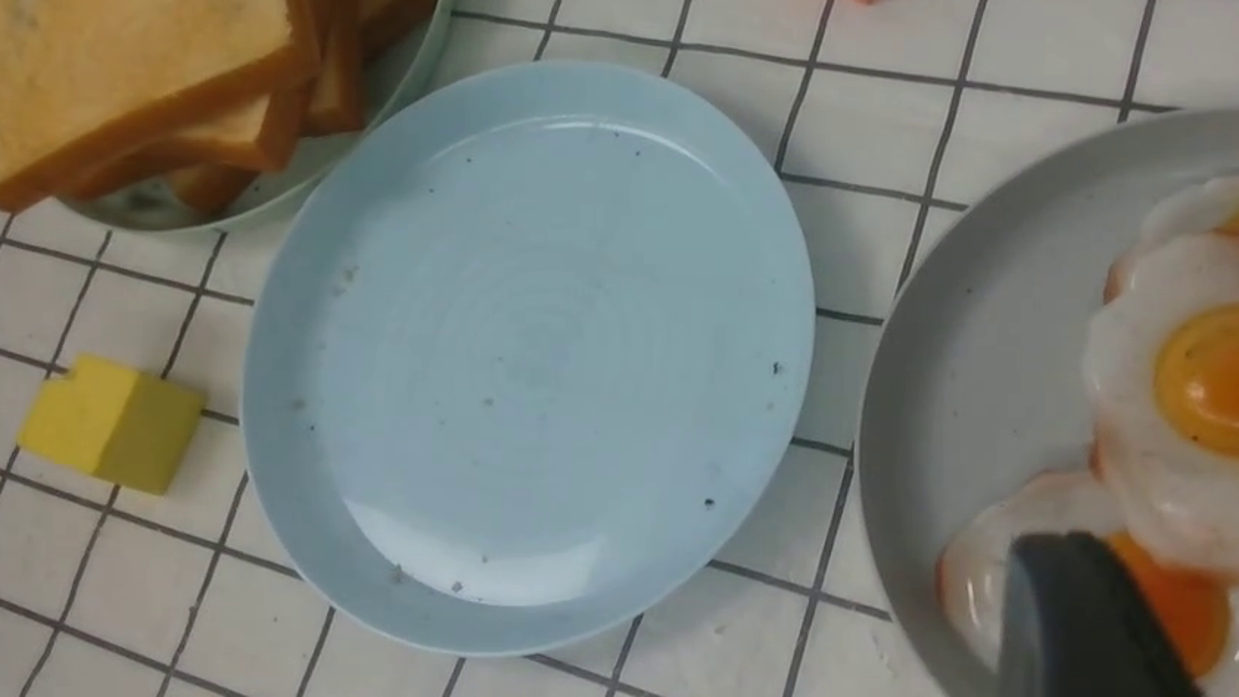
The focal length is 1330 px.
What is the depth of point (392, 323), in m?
0.440
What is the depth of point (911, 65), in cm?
41.5
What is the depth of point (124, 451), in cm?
43.2
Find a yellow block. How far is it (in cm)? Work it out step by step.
Position in the image: (109, 422)
Endpoints: (90, 475), (130, 369)
Apparent size = sqrt((130 - 90)**2 + (475 - 369)**2) = 113 px
Physical size ~ 3.5 cm
Depth = focal length * physical size / apparent size = 1330 * 3.5 / 113 = 41.2 cm
